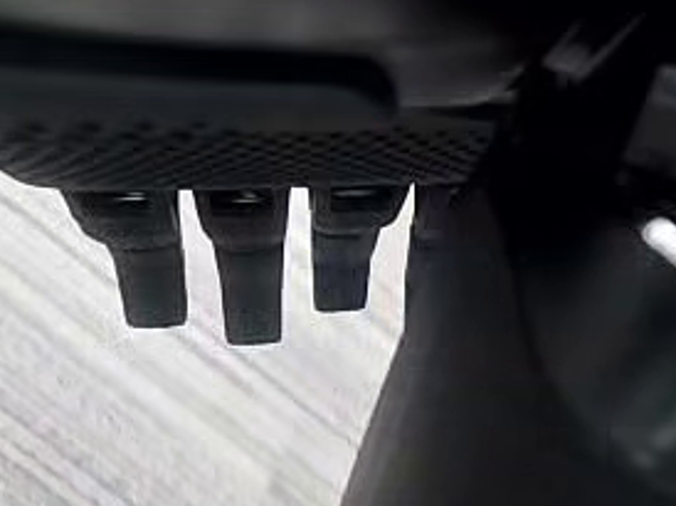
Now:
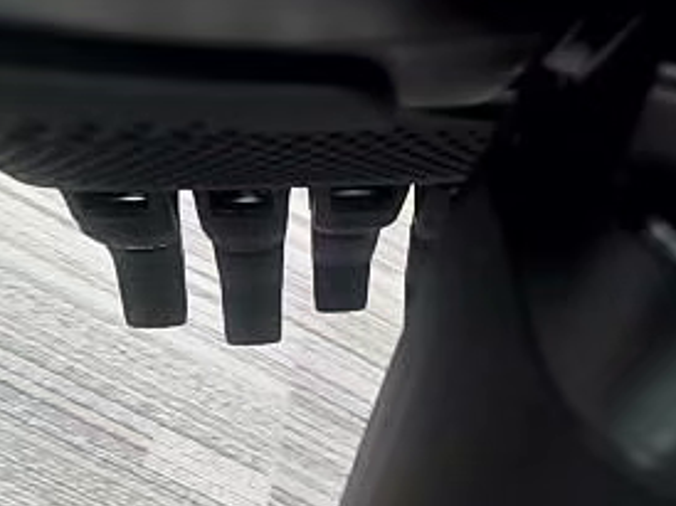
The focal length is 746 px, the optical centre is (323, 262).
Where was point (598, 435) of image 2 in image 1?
on the gripper
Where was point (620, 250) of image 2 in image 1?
on the gripper
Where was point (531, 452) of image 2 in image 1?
on the gripper
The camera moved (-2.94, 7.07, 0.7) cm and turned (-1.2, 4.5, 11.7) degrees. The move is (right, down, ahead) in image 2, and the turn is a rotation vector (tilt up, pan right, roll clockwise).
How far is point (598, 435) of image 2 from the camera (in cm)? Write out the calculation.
Match in image 1: it moves with the camera, so can't triangulate
Depth: about 5.6 cm
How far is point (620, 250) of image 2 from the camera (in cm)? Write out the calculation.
Match in image 1: it moves with the camera, so can't triangulate
Depth: about 5.7 cm
